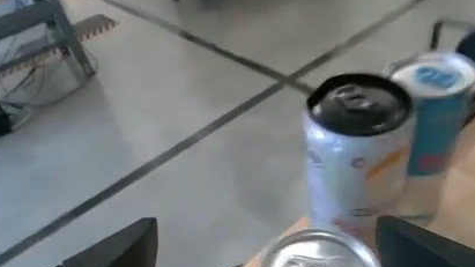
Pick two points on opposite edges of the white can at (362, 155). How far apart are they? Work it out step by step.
Physical size ≈ 5.1 cm
Opposite edges: (307, 155), (408, 155)
Size in the image = 408 - 307 = 101 px
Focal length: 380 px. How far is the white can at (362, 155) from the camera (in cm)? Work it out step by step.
Distance = focal length × physical size / size in the image = 380 × 5.1 / 101 = 19.2 cm
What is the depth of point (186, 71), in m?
2.577
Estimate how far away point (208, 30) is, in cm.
299.6
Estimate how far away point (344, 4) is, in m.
2.889
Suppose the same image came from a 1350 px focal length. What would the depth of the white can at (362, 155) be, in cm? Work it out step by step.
Distance = focal length × physical size / size in the image = 1350 × 5.1 / 101 = 68.2 cm
